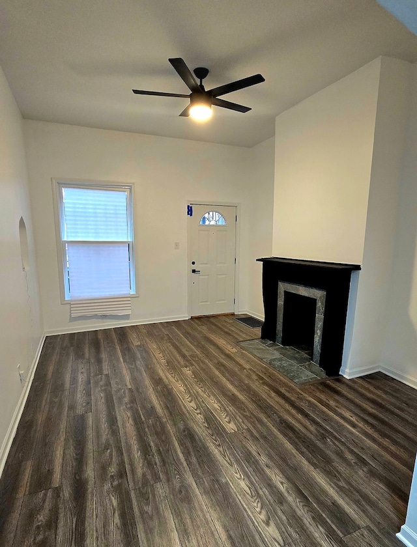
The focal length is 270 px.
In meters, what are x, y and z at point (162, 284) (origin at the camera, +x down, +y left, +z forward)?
(0.20, 0.80, 4.74)

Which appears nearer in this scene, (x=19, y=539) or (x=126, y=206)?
(x=19, y=539)

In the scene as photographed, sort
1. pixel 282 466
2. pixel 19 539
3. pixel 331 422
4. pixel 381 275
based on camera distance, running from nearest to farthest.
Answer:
1. pixel 19 539
2. pixel 282 466
3. pixel 331 422
4. pixel 381 275

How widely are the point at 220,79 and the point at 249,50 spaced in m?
0.54

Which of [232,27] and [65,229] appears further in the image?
[65,229]

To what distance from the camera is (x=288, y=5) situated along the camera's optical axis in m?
1.88

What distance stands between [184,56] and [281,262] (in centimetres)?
235

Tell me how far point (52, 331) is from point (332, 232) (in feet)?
13.5

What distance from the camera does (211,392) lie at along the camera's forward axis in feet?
8.52

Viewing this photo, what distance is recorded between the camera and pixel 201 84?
2.66 meters

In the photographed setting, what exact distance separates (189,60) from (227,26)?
51 centimetres

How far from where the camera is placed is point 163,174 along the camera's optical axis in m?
4.50

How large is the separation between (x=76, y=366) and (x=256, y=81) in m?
3.39

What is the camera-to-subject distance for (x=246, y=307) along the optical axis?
5.38 metres

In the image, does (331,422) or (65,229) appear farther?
(65,229)

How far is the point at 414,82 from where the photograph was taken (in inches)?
101

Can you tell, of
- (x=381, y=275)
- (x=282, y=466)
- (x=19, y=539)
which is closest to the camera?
(x=19, y=539)

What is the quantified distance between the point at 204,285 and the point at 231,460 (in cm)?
341

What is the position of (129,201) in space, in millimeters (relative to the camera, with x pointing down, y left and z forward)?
(-1150, 1254, 4363)

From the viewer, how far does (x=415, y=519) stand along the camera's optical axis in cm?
126

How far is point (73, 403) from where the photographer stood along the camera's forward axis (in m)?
2.43

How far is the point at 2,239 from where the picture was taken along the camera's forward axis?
84.8 inches

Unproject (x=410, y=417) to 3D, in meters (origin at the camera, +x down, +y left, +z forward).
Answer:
(1.19, -1.67, 2.26)
